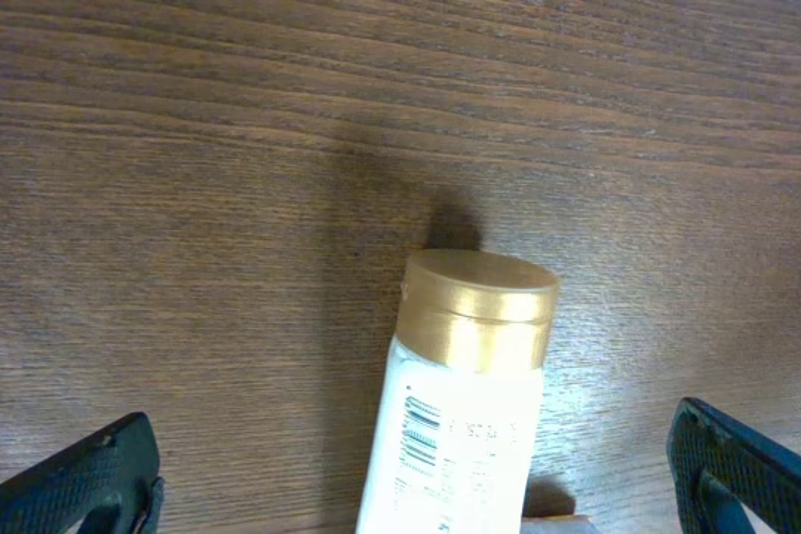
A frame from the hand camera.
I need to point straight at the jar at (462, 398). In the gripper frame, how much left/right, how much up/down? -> Right: 18 millimeters / down: 23 millimeters.
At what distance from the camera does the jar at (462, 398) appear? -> About 139 millimeters.
